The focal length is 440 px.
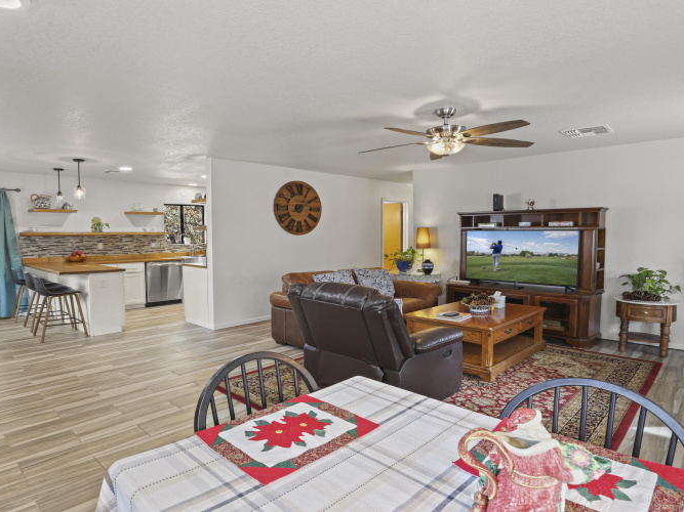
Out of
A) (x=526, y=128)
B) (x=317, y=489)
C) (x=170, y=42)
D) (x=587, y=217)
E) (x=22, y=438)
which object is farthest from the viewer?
(x=587, y=217)

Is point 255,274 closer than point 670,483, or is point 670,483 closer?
point 670,483

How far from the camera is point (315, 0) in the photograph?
1882 mm

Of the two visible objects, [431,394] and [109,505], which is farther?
[431,394]

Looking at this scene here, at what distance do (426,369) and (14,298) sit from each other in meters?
6.58

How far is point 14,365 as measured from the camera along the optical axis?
413cm

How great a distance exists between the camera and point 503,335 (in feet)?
13.4

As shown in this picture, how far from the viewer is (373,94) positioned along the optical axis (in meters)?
3.18

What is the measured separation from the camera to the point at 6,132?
3.92 meters

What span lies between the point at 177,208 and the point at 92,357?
189 inches

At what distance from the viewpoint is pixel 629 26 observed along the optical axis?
88.4 inches

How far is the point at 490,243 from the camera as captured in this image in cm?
591

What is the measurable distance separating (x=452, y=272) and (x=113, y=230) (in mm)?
5872

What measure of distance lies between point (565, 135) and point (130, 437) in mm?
4749

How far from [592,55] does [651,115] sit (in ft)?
5.88

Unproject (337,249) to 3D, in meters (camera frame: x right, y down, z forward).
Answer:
(-0.09, -0.11, 7.46)

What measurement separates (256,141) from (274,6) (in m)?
2.80

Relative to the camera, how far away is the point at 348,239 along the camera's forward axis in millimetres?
7645

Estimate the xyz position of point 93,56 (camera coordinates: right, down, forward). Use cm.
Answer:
(-137, -110, 235)

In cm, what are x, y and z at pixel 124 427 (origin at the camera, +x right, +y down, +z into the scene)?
(-145, 114, 284)

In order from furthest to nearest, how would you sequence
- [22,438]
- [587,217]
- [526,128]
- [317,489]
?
1. [587,217]
2. [526,128]
3. [22,438]
4. [317,489]

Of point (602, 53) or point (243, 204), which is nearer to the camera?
point (602, 53)

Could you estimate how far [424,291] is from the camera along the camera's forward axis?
18.8 feet
